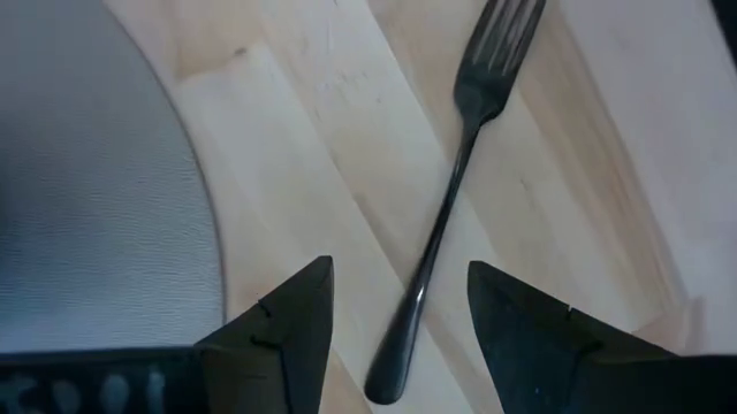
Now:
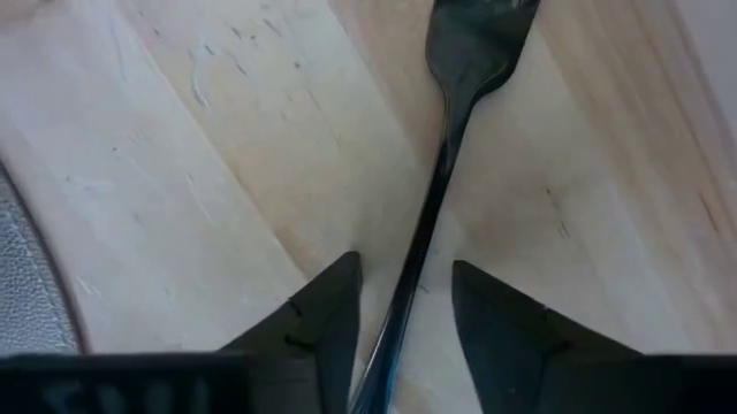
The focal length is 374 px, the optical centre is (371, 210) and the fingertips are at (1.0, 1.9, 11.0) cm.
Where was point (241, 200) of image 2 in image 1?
[335, 177]
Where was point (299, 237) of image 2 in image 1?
[369, 200]
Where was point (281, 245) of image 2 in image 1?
[357, 205]
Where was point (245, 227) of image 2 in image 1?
[337, 193]
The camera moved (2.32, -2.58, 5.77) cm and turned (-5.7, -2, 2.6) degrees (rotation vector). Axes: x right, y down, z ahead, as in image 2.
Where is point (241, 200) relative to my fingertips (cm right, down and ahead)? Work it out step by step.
Same point in image 1: (335, 177)
Lens distortion: small
Corrected for the turn = (335, 177) rotated by (5.7, 2, -2.6) degrees = (345, 141)
Shift in x = 345 - 241 = 104 px
Pixels from centre = 345 - 371 = -26 px
Depth = (focal length * move right - pixels from centre * move ahead) / shift = (374 * 2.32 - (-26) * 5.77) / 104 = (867.68 - (-150.02)) / 104 = 1017.7 / 104 = 9.8 cm
Right of the camera = (x - centre x) * depth / focal length = (241 - 371) * 9.8 / 374 = -3.4 cm
Down from the camera = (y - centre y) * depth / focal length = (200 - 210) * 9.8 / 374 = -0.3 cm
From the fingertips = (right, down, depth) - fingertips = (-3.4, -0.3, 9.8) - (1.0, 1.9, 11.0) = (-4.4, -2.2, -1.2) cm
Between the fingers? no
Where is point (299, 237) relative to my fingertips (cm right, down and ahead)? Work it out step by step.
Same point in image 1: (369, 200)
Lens distortion: small
Corrected for the turn = (369, 200) rotated by (5.7, 2, -2.6) degrees = (381, 162)
Shift in x = 381 - 299 = 82 px
Pixels from centre = 381 - 371 = 10 px
Depth = (focal length * move right - pixels from centre * move ahead) / shift = (374 * 2.32 - 10 * 5.77) / 82 = (867.68 - 57.7) / 82 = 809.98 / 82 = 9.9 cm
Right of the camera = (x - centre x) * depth / focal length = (299 - 371) * 9.9 / 374 = -1.9 cm
Down from the camera = (y - centre y) * depth / focal length = (237 - 210) * 9.9 / 374 = 0.7 cm
From the fingertips = (right, down, depth) - fingertips = (-1.9, 0.7, 9.9) - (1.0, 1.9, 11.0) = (-2.9, -1.2, -1.1) cm
Between the fingers? maybe
